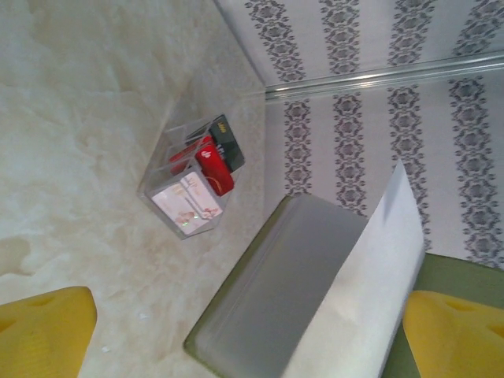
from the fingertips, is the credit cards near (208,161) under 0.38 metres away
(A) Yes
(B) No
(A)
